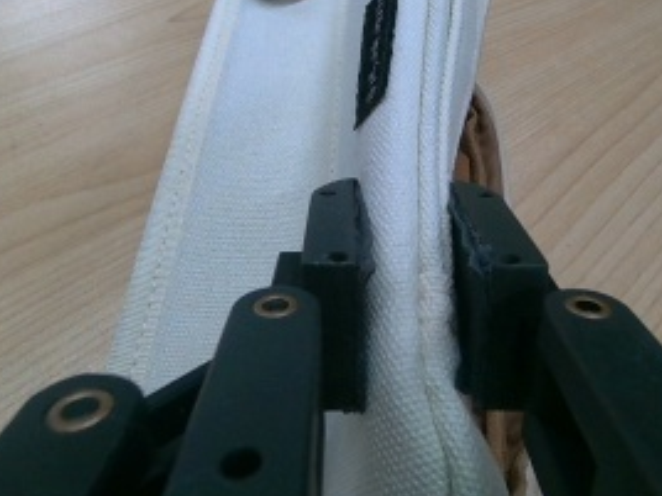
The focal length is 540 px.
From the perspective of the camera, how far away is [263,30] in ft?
0.727

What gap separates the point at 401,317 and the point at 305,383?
0.116 ft

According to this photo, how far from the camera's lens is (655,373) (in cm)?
6.0

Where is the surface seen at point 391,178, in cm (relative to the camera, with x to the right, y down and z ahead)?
(1.3, -1.4, 10.9)

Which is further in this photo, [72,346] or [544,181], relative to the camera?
[544,181]

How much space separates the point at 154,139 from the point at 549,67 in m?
0.186

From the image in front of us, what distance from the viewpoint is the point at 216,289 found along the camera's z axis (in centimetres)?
16.9

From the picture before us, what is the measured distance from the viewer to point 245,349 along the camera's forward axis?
0.227 feet

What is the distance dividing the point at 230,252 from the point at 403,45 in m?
0.085

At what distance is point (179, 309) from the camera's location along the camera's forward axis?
0.546 ft

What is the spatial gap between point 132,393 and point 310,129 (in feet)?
0.473

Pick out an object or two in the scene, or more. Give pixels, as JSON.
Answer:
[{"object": "pouch", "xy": [339, 124]}]

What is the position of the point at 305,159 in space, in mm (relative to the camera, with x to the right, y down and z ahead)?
(-9, -31, 189)

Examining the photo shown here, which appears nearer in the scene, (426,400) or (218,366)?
(218,366)

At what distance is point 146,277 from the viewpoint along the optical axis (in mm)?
172

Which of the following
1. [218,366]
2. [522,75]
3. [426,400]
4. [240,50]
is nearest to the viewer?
[218,366]

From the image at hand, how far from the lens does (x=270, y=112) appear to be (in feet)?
0.658

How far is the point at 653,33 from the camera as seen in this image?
0.920 feet
